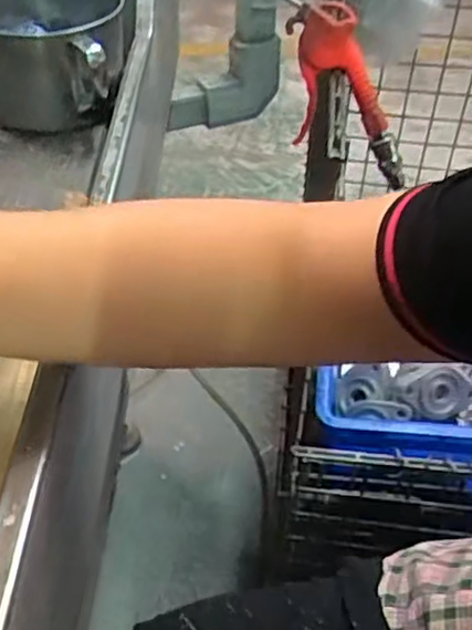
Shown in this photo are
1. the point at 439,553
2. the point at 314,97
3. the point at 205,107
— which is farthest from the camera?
the point at 205,107

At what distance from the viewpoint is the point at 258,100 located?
1178 mm

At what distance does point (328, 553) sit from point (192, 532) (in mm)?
411

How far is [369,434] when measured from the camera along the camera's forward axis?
2.767ft

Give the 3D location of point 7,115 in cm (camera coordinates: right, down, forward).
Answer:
(-18.9, -16.4, 60.5)

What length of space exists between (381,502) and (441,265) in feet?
1.89

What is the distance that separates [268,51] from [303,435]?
61.6 centimetres

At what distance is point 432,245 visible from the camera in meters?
0.33

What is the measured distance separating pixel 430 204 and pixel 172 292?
0.12 m

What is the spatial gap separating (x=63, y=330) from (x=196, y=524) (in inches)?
39.99

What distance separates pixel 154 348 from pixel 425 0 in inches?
35.33

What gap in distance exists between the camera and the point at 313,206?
0.38m

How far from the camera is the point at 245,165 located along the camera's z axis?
2.31 m

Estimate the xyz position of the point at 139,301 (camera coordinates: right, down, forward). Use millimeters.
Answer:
(-44, -6, 334)

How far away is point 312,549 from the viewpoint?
922 mm

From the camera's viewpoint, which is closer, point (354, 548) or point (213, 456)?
point (354, 548)

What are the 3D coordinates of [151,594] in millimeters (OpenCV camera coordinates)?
(-140, 464, 1211)

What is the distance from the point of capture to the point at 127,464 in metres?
1.36

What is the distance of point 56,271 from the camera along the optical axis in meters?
0.31

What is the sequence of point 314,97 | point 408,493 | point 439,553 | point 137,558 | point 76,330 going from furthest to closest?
point 137,558 → point 408,493 → point 314,97 → point 439,553 → point 76,330

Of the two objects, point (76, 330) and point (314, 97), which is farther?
point (314, 97)

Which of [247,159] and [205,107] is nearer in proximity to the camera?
[205,107]

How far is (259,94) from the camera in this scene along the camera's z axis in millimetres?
1174
